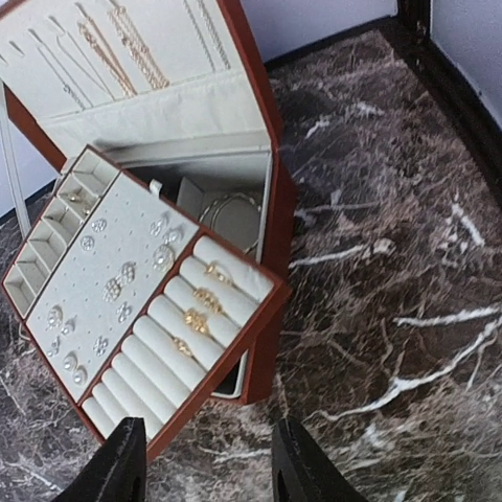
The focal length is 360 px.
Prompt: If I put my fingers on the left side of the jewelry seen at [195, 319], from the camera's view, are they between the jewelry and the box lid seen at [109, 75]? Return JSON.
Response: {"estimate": "yes"}

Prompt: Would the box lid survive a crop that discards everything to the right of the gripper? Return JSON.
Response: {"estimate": "yes"}

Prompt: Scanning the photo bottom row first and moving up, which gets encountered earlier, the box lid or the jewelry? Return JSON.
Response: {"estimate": "the jewelry"}

